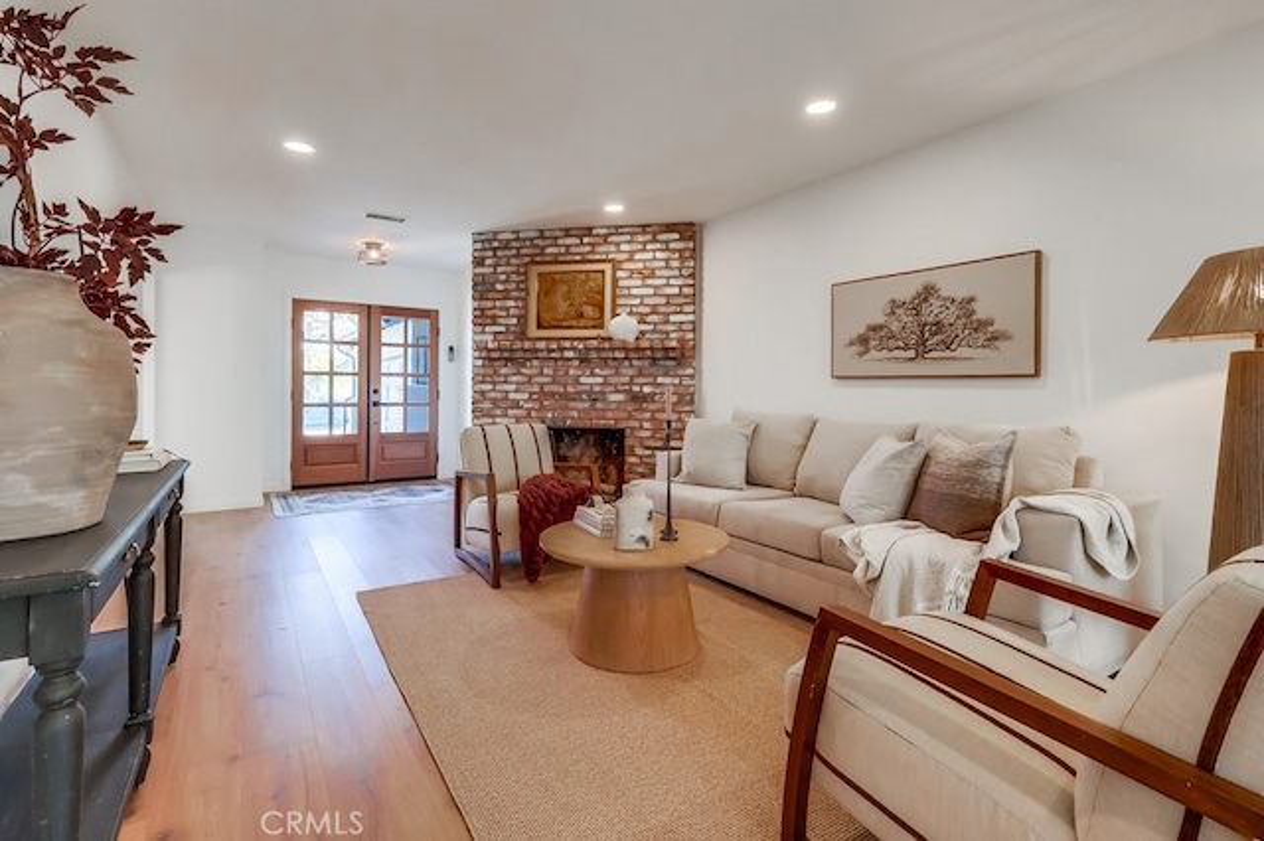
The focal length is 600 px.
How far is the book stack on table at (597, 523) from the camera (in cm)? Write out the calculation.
Edges: (573, 520), (615, 520)
Real span: about 18.4 cm
Span in pixels = 615 - 573 = 42 px
Depth = focal length * real span / span in pixels = 600 * 18.4 / 42 = 262.9 cm
